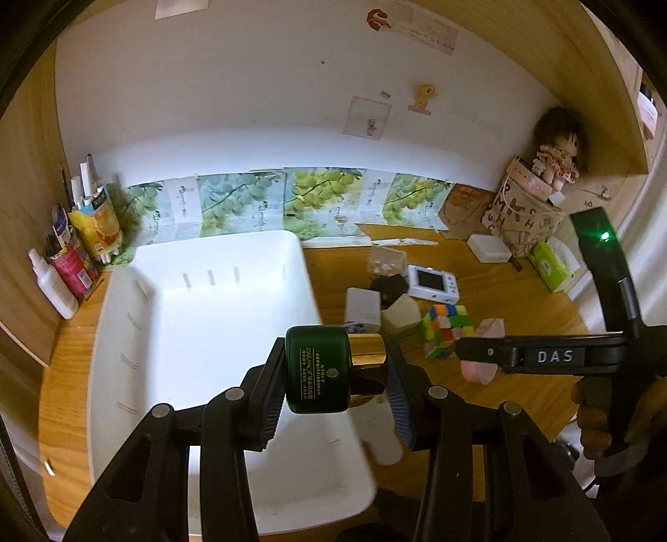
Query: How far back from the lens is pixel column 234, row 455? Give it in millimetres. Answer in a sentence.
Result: The z-distance from the camera to pixel column 234, row 455 is 51 mm.
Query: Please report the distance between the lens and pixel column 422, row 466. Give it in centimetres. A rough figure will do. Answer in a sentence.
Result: The estimated depth of pixel column 422, row 466 from the camera is 22 cm.
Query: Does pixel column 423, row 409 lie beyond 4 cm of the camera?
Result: Yes.
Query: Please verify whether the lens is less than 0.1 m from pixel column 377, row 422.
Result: No.
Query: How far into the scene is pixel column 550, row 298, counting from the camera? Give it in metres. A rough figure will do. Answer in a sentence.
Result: From the lens, pixel column 550, row 298 is about 0.47 m away.
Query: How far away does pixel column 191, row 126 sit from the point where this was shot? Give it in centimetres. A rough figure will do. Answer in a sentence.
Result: Pixel column 191, row 126 sits 30 cm from the camera.
